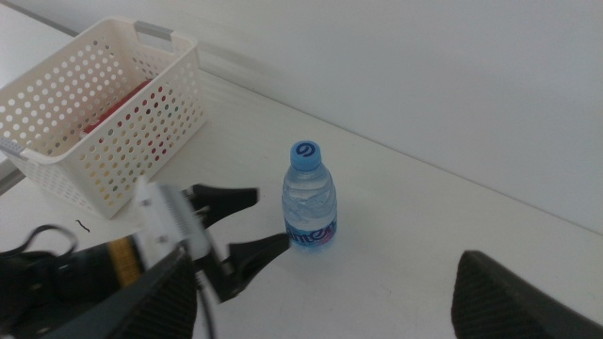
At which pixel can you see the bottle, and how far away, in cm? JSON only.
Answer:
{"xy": [309, 203], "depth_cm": 46.8}

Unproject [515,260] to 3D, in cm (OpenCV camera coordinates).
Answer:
(26.8, 11.5, 53.6)

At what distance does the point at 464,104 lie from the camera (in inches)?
20.79

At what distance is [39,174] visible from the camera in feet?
1.787

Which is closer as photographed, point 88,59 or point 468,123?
point 468,123

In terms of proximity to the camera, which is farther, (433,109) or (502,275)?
(433,109)

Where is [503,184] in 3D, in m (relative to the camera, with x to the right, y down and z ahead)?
(0.275, 0.021, 0.583)

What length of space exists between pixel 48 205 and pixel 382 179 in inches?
19.03

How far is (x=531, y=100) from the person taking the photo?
0.472 m

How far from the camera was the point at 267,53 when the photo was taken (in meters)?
0.676

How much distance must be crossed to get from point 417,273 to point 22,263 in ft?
1.366

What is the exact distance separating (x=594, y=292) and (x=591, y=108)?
0.224 m

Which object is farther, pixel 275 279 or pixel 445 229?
pixel 445 229

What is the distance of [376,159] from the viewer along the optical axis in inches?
25.62

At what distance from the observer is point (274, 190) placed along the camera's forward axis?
2.031ft

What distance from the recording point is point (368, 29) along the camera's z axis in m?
0.531

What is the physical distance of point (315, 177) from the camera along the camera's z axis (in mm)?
449

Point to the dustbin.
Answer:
[104, 113]

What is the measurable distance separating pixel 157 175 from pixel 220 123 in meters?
0.133
